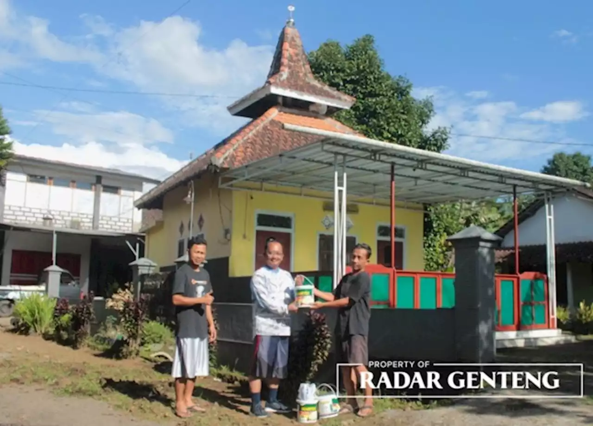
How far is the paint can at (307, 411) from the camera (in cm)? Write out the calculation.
Edge pixels: (307, 400), (307, 423)
True span ≈ 22.4 cm
Span in the image = 423 − 400 = 23 px
Focal length ≈ 610 px
Distance = focal length × true span ÷ span in the image = 610 × 22.4 ÷ 23 = 594.1 cm
